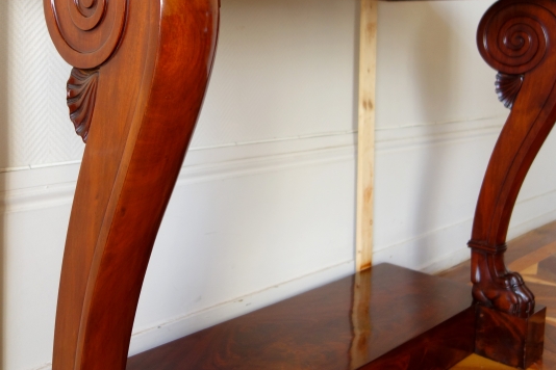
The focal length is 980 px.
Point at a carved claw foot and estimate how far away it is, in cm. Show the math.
Location: (499, 285)
Endpoints: (472, 253), (528, 316)
Size in the image = √((528 − 472)² + (316 − 253)²) = 84 px
Physical size ≈ 17.5 cm
Distance from the camera = focal length × physical size ÷ size in the image = 980 × 17.5 ÷ 84 = 204.2 cm
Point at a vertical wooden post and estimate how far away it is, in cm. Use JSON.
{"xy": [367, 133], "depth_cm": 225.7}
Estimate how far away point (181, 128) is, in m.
1.256
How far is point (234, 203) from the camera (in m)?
1.991
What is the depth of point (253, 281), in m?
2.041
